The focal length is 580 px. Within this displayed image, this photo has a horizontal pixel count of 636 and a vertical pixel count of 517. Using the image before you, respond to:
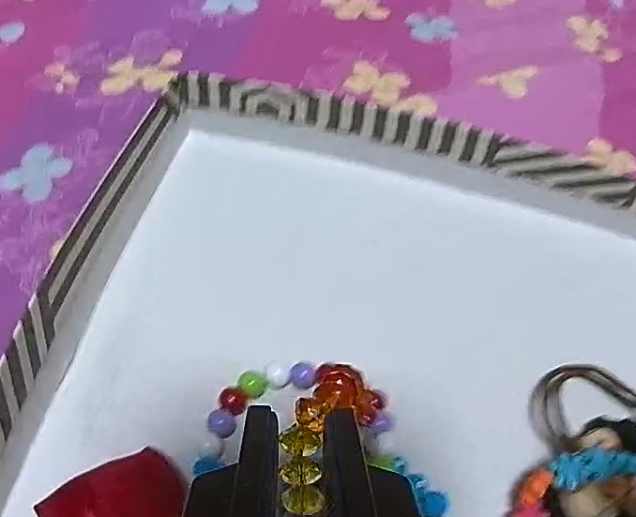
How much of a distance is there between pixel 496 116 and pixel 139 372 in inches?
8.56

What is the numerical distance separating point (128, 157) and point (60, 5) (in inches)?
9.17

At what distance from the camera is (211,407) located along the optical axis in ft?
0.640

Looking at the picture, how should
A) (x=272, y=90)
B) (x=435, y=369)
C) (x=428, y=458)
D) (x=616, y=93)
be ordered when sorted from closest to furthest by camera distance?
(x=428, y=458), (x=435, y=369), (x=272, y=90), (x=616, y=93)

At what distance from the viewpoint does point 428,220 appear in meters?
0.252

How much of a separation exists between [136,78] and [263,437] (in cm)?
26.3

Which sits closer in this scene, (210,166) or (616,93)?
(210,166)

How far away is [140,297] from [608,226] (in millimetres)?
215

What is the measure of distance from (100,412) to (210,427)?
0.137 feet

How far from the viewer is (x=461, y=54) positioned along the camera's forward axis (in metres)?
0.346

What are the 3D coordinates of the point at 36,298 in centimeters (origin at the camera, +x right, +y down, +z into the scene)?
(-9.3, 1.3, 17.5)

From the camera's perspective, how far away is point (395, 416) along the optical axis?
0.198 m

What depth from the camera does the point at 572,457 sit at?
17.3 cm

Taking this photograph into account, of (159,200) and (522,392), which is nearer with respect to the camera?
(522,392)

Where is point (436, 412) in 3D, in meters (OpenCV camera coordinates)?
(0.043, 0.055, 0.200)

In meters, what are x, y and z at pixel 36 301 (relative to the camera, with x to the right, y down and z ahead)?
(-0.093, 0.014, 0.176)

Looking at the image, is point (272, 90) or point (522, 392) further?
point (272, 90)

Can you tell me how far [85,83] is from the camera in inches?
12.02

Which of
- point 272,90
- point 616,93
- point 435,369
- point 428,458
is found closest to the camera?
point 428,458

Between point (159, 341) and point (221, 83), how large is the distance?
0.386 feet

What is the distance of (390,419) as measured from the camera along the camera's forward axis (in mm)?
197

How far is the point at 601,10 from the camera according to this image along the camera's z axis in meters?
0.405

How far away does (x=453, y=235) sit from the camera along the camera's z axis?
0.248 metres
